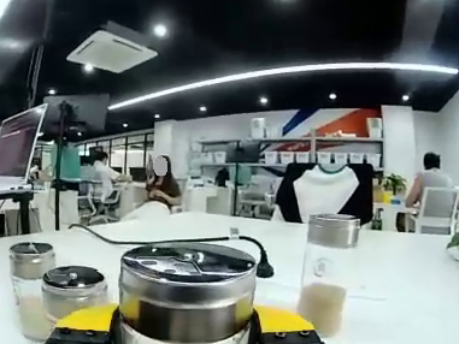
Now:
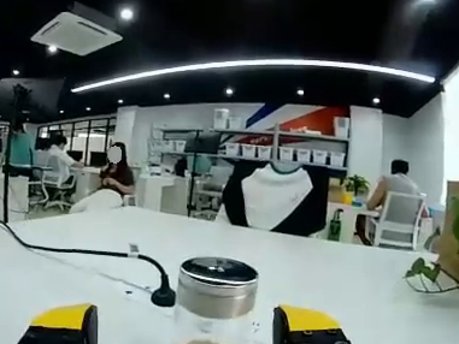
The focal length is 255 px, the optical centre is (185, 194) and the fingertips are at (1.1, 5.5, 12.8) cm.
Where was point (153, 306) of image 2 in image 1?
[255, 278]
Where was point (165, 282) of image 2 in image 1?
[264, 257]
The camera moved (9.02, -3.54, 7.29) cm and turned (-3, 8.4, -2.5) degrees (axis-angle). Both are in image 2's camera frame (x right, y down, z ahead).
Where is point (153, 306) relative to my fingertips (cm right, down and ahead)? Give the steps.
Same point in image 1: (255, 278)
Lens distortion: too large to triangulate
Depth: about 31.9 cm
Right of the camera: about -4.3 cm
Down from the camera: about 15.1 cm
From the fingertips = (right, down, depth) - fingertips = (-4.3, 15.1, 31.9) - (1.1, 5.5, 12.8) = (-5.4, 9.6, 19.1) cm
Between the fingers? no
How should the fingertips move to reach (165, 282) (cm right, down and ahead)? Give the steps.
Same point in image 1: (264, 257)
Lens distortion: too large to triangulate
Depth: about 32.7 cm
Right of the camera: about -2.7 cm
Down from the camera: about 11.7 cm
From the fingertips = (right, down, depth) - fingertips = (-2.7, 11.7, 32.7) - (1.1, 5.5, 12.8) = (-3.8, 6.2, 19.9) cm
Between the fingers? no
